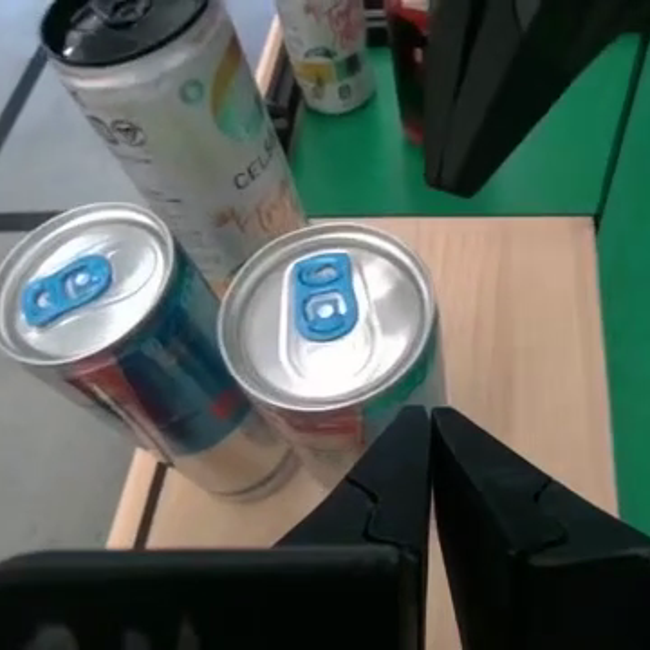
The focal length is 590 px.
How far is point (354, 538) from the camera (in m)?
0.06
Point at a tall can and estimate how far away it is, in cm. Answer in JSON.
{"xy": [102, 298], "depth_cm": 15.1}
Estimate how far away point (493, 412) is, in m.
0.26
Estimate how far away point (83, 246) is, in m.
0.16
